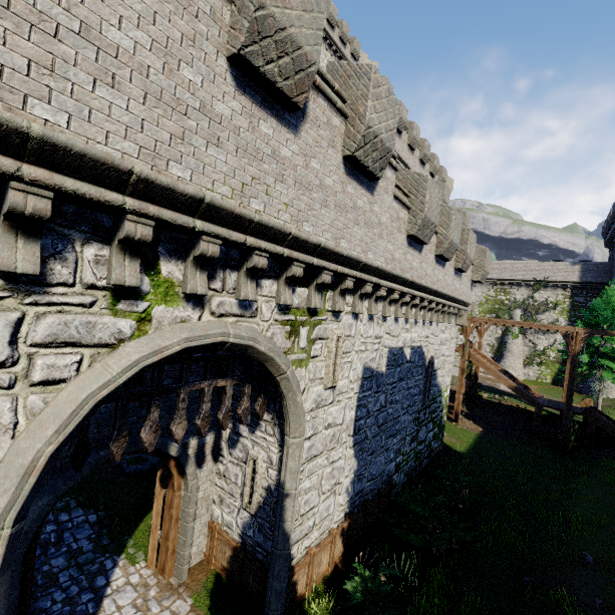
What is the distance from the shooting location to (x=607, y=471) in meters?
16.6

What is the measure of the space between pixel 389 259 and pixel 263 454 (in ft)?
20.3

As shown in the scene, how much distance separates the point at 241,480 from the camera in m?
8.18

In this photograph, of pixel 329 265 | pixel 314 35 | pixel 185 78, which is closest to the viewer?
pixel 185 78

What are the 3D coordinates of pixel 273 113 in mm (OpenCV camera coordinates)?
(-543, -3085, 5133)

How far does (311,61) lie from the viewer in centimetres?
498

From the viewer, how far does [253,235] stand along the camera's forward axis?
5.21 meters

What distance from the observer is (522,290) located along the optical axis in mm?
45024

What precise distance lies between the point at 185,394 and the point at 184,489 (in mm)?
3953

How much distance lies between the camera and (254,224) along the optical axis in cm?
505

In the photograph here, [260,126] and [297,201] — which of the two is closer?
[260,126]

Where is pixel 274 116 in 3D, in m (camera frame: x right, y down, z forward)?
(-0.53, -3.05, 5.16)

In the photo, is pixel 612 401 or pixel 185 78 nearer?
pixel 185 78

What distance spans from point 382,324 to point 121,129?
28.2 feet

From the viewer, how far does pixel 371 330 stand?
32.2 feet

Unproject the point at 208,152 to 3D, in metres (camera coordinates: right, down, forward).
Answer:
(-1.32, -2.06, 4.29)

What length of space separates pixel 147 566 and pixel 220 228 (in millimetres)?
8924

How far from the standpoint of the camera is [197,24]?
4008 mm

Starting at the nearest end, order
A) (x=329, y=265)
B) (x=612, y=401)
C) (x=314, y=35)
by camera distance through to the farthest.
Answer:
1. (x=314, y=35)
2. (x=329, y=265)
3. (x=612, y=401)

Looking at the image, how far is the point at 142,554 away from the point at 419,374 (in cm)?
1135

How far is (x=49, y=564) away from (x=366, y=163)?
12335 mm

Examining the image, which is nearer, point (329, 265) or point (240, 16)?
point (240, 16)

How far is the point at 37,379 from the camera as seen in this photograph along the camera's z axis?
3497 mm
